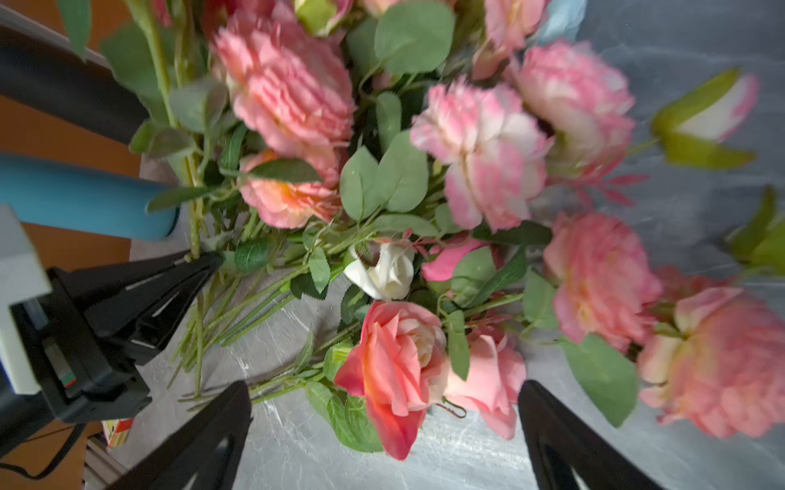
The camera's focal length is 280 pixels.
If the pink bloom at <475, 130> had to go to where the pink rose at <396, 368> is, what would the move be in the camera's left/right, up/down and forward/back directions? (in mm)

31 mm to the left, then 118 mm down, then 52 mm forward

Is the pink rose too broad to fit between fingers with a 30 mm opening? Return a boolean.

True

